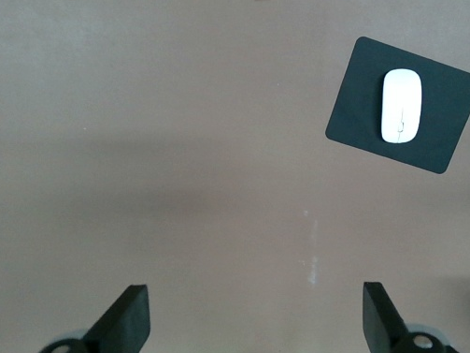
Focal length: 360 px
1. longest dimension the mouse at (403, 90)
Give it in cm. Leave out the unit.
11.2
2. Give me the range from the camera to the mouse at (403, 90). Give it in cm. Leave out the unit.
54.0
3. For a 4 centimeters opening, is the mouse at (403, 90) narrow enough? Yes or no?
No.
